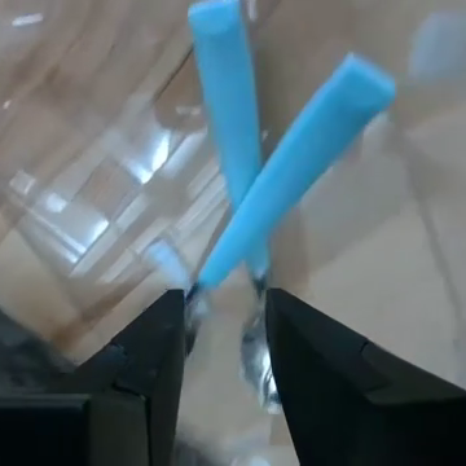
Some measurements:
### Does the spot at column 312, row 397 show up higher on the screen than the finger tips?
no

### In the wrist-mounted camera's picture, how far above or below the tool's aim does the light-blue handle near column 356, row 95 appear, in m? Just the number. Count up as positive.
0.052

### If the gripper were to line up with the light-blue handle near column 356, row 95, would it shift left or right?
right

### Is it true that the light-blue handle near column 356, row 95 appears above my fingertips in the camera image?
yes

